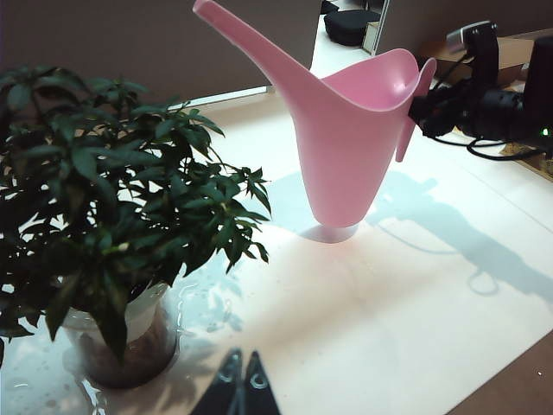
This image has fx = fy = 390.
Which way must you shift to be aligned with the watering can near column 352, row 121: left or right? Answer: right
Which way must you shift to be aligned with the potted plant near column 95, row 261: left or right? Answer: left
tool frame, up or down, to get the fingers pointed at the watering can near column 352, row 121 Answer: down
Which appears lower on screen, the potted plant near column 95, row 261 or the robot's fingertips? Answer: the robot's fingertips
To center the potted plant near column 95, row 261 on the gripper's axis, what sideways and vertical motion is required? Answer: left 0.076 m / down 0.027 m
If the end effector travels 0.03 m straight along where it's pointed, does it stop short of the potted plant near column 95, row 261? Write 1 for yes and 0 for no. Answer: 1
